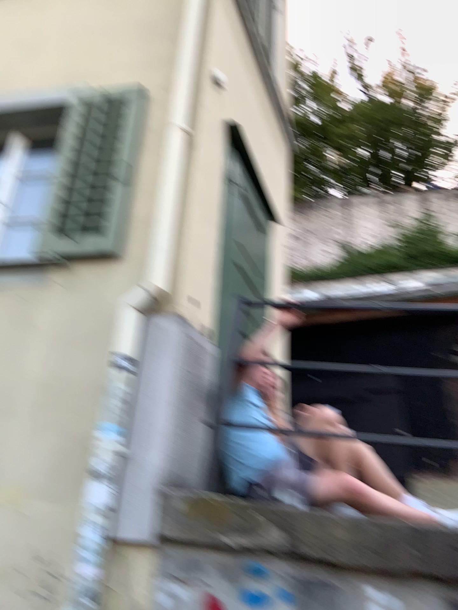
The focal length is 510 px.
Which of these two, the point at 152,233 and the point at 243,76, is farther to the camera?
the point at 243,76

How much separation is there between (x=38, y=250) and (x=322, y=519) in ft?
6.43

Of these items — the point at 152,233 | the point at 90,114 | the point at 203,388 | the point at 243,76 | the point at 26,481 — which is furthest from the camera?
the point at 243,76

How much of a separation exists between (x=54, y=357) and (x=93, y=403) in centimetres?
33

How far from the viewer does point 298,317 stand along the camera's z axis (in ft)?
8.27

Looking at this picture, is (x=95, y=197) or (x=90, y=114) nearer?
(x=95, y=197)

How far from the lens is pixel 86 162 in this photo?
2975mm

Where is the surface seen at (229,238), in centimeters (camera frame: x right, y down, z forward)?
(1, -38, 316)

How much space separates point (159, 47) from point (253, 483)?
2.83 metres

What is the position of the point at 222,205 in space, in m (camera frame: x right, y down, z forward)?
(-0.04, -0.57, 3.11)

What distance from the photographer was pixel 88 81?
3424 millimetres

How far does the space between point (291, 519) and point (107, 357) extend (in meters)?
1.09

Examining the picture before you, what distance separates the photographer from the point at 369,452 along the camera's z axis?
2.92 m

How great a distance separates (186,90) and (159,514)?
2.35 m

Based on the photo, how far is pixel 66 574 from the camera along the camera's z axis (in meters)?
2.01

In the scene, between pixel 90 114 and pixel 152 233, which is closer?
pixel 152 233

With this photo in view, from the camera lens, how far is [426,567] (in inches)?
69.2

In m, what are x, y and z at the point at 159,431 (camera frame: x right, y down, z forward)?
(-0.29, 0.56, 2.15)

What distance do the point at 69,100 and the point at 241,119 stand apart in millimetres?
1194

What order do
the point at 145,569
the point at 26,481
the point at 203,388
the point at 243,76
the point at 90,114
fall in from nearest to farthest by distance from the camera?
1. the point at 145,569
2. the point at 26,481
3. the point at 203,388
4. the point at 90,114
5. the point at 243,76

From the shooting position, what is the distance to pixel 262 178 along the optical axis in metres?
4.03

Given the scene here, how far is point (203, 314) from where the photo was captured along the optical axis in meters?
2.61

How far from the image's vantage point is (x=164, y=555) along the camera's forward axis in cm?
196
